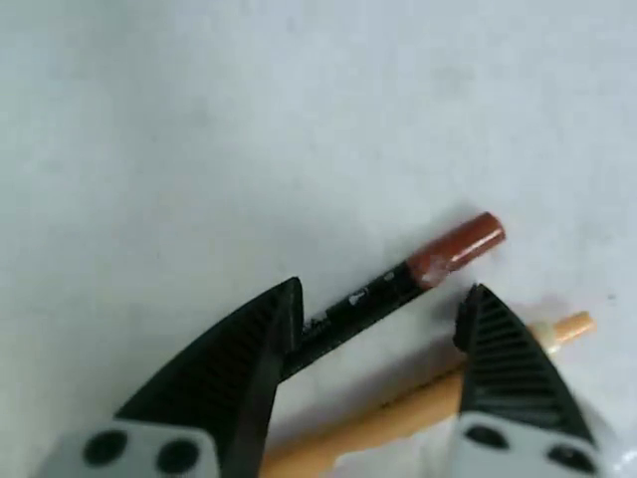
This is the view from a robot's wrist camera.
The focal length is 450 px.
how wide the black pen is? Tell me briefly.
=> For the black pen, the width is 1.1 cm.
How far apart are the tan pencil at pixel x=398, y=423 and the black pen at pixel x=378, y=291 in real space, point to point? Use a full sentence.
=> The estimated distance from the black pen to the tan pencil is 4.0 cm.
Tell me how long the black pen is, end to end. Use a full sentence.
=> The physical length of the black pen comes to roughly 7.6 cm.
